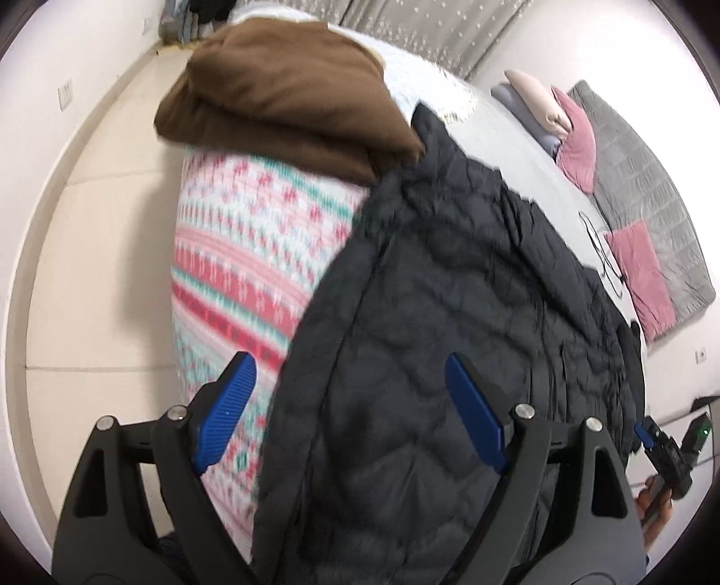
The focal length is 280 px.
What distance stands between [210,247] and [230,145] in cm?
10.8

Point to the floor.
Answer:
(104,270)

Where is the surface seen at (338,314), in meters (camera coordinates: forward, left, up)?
(0.182, 0.008, -0.016)

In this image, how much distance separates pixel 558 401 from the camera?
25.1cm

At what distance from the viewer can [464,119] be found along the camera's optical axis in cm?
67.8

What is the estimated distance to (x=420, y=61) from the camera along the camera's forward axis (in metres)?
0.912

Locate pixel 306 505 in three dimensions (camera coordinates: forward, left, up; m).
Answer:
(0.116, 0.024, -0.117)

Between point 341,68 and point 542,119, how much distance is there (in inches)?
62.72

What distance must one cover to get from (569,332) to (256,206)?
46.4 cm

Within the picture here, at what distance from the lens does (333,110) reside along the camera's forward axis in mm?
215

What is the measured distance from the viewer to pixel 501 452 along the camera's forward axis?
5.8cm

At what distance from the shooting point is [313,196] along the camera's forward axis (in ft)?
0.793

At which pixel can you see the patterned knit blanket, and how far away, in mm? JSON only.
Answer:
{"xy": [252, 252], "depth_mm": 189}

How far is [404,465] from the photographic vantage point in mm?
148

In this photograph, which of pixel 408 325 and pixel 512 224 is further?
pixel 512 224

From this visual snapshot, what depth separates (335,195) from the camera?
257 millimetres

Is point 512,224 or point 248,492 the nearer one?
point 248,492

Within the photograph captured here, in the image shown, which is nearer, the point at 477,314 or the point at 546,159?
the point at 477,314

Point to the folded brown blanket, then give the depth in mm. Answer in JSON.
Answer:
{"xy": [288, 99], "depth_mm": 196}

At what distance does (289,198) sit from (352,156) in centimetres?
8.3
